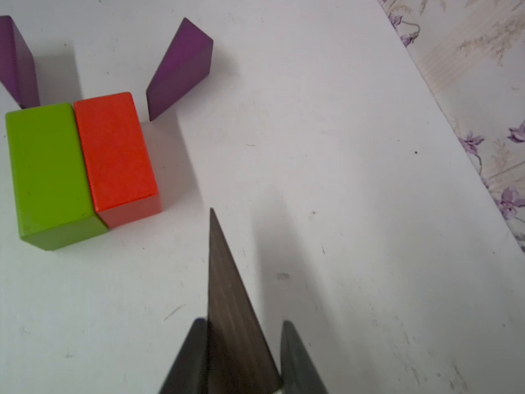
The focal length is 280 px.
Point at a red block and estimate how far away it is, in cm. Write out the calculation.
Location: (113, 150)
Edges: (86, 166), (147, 152)
Size in pixels = sqrt((147 - 86)**2 + (166 - 152)**2) = 63 px
Physical size ~ 2.9 cm
Distance = focal length * physical size / size in pixels = 280 * 2.9 / 63 = 12.9 cm
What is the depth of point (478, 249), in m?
0.20
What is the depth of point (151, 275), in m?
0.15
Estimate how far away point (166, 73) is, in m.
0.16
